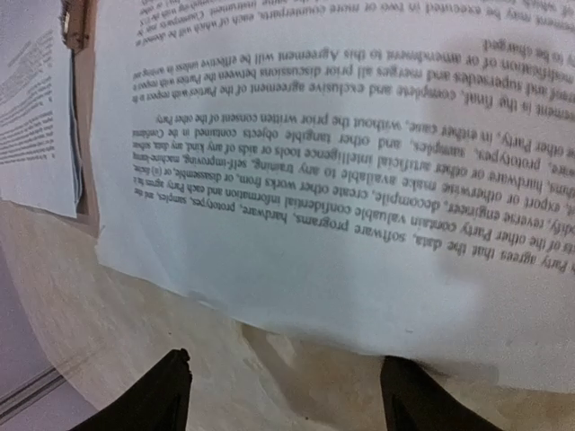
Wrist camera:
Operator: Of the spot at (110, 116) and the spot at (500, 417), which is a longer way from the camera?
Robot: The spot at (110, 116).
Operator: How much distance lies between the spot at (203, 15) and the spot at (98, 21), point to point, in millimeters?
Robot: Roughly 73mm.
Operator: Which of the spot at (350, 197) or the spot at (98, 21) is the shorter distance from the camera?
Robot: The spot at (350, 197).
